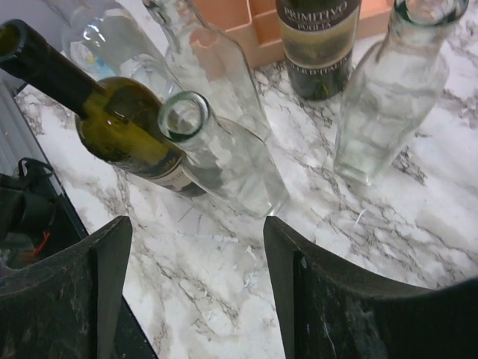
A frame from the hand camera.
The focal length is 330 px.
Prompt: To place the bottle at (114, 106) at the marble at (426, 228), would a person move it down or up in the picture?
Response: down

Prompt: On which side of the bottle at (114, 106) do the gripper's jaws appear in the photo, left or right?
Response: right

Prompt: To get to the marble at (426, 228), must the bottle at (114, 106) move right or left in the picture?
Response: right

